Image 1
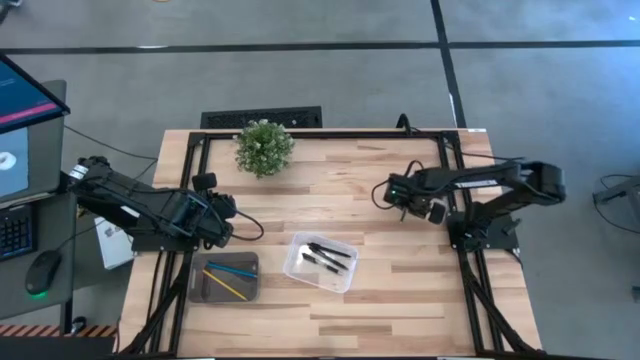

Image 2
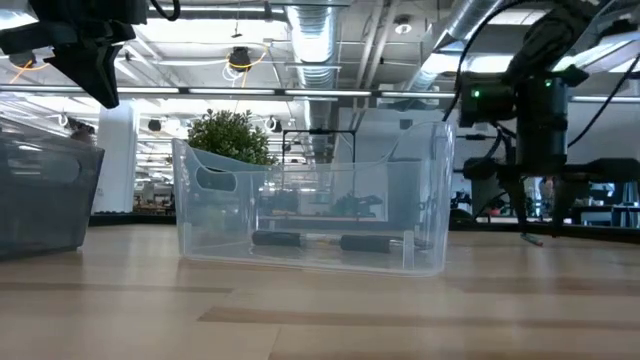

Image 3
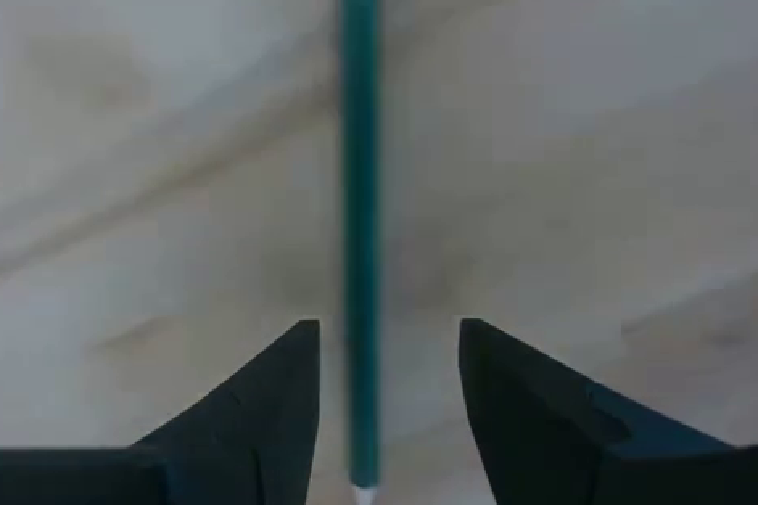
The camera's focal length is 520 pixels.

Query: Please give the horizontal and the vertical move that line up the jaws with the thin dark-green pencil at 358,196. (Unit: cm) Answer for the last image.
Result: Left: 0.6 centimeters; up: 2.6 centimeters
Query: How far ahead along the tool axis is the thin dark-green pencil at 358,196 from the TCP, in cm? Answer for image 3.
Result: Approximately 1.3 centimeters
